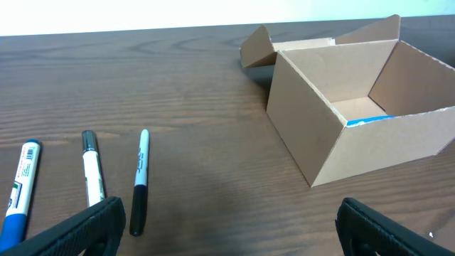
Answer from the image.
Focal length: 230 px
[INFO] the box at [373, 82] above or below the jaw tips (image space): Above.
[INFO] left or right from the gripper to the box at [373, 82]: Right.
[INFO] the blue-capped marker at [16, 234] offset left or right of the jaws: Left by 7.4 inches.
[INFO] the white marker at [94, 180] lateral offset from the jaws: Left by 5.5 inches.
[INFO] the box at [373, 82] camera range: 14.6 inches.
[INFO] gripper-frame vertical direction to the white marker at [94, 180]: Down.
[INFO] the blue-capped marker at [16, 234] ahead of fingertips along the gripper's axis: 2.7 inches.
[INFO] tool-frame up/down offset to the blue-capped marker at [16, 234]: Down by 4.0 inches.
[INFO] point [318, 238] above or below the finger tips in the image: Below.
